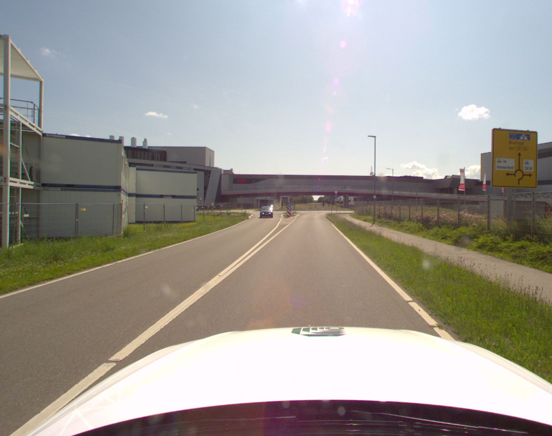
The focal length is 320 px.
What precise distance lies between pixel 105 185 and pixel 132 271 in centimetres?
1330

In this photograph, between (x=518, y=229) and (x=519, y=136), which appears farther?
(x=519, y=136)

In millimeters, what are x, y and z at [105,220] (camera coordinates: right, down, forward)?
(-9526, 103, 19677)

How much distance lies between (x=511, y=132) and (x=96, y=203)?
2095 cm

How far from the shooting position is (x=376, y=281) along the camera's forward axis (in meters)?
6.23

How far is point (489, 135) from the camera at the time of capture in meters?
11.6

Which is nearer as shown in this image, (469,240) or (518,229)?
(518,229)

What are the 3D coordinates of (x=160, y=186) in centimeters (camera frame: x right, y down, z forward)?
(-1205, -339, 3610)

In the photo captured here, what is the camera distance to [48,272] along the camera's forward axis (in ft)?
26.4

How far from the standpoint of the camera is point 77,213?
19.2m

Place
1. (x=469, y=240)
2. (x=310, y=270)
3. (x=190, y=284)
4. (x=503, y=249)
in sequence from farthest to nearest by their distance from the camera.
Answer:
(x=469, y=240)
(x=503, y=249)
(x=310, y=270)
(x=190, y=284)

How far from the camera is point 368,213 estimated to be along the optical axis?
3725 cm

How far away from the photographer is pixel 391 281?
239 inches

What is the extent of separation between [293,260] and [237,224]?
1905 centimetres

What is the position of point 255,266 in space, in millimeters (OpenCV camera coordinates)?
(-449, 1187, 8159)

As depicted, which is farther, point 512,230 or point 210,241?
point 210,241

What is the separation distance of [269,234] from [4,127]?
13311 mm

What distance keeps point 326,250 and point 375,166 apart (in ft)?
67.3

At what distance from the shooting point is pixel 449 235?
12363 millimetres

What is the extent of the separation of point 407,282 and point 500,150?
9.33 m

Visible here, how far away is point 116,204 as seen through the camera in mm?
19663

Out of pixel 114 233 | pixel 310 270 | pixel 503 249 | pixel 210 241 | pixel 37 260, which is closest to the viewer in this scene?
pixel 310 270

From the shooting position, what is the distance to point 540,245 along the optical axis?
8.14 metres
